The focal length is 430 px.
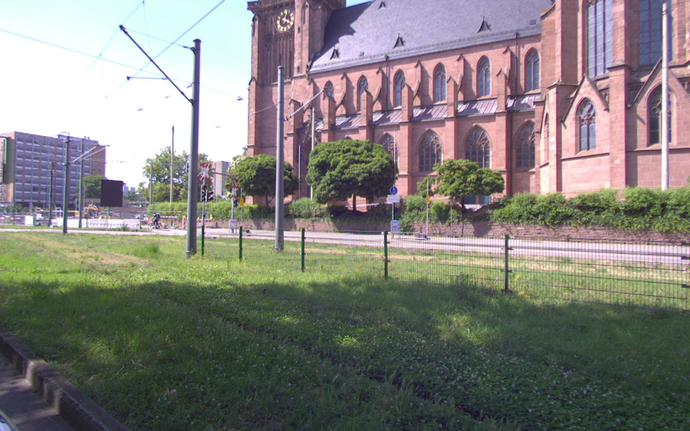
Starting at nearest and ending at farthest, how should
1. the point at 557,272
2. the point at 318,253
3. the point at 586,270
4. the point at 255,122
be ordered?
1. the point at 557,272
2. the point at 586,270
3. the point at 318,253
4. the point at 255,122

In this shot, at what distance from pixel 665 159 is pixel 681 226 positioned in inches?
295

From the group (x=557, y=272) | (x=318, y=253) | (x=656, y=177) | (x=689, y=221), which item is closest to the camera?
(x=557, y=272)

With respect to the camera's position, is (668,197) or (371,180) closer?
(668,197)

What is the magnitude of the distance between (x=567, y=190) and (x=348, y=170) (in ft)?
55.6

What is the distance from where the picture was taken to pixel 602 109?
101 feet

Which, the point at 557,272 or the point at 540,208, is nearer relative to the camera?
the point at 557,272

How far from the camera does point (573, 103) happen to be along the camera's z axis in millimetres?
32776

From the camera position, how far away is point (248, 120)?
215ft

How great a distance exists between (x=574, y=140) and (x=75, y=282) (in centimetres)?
3385

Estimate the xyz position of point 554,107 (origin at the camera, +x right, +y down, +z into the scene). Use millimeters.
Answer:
(16343, -8230, 33883)

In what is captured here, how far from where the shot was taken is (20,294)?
7459 millimetres

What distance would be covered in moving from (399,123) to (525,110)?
12.7 meters

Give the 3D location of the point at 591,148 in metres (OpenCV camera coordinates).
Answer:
(18.23, -4.81, 32.11)

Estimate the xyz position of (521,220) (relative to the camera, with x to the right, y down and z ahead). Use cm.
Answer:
(1158, 31, 2853)

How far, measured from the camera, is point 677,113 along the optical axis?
2842 cm

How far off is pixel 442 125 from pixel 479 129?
3.87 metres

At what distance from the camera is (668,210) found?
2387 centimetres

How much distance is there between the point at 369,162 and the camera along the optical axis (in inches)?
1407

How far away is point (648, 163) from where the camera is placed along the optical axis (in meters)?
29.1

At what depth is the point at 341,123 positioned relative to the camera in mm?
54267

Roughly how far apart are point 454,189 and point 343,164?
32.0ft

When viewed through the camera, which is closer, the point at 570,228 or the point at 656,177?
the point at 570,228
